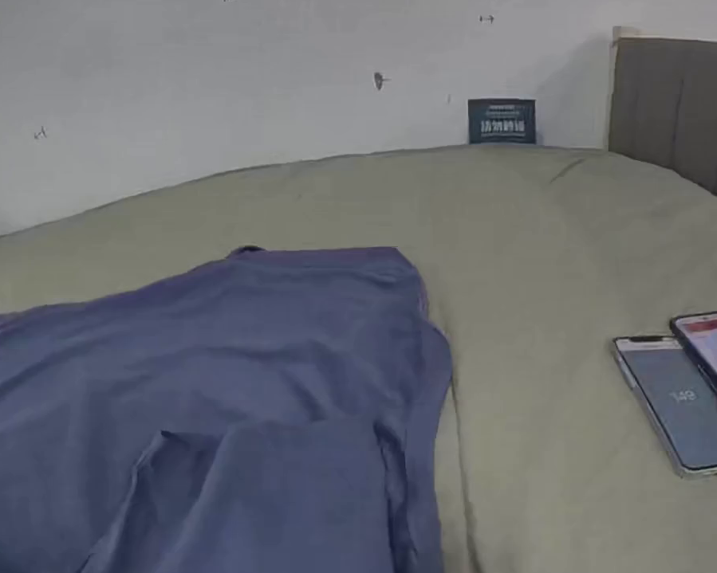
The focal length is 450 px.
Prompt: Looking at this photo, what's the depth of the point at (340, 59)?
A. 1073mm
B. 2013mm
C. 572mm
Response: A

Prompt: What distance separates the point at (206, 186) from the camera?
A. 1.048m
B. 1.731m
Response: A

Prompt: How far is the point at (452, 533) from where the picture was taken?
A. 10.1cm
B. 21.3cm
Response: B

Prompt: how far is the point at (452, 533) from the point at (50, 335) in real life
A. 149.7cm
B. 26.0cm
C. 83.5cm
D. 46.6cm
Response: D

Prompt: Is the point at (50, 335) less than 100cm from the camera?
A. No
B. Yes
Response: B

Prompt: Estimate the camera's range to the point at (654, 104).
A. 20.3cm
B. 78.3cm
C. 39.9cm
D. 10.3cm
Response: B

